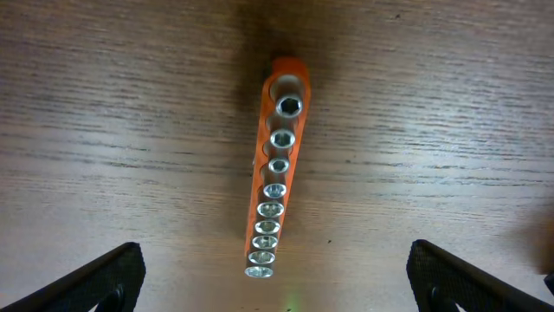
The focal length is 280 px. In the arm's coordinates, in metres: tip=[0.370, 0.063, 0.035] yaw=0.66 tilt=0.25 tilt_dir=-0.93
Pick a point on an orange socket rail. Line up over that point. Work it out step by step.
Orange socket rail: at (287, 89)
Spot straight below the gripper: (276, 200)
Gap right in the image ≈ 0.003 m
Gap up in the image ≈ 0.047 m
Image right, in the arm's axes = (cos(yaw), sin(yaw)) = (cos(0.66), sin(0.66)) = (0.790, 0.613)
Image up, in the arm's axes = (-sin(yaw), cos(yaw)) = (-0.613, 0.790)
Move = gap right × image right + gap up × image up = 0.003 × (0.790, 0.613) + 0.047 × (-0.613, 0.790) = (-0.026, 0.039) m
Target = tip + move = (0.370, 0.063) + (-0.026, 0.039) = (0.344, 0.102) m
Distance to move = √((-0.026)² + 0.039²) = 0.047 m
Already lined up (within 0.02 m)? 0.047 ≥ 0.02, so no
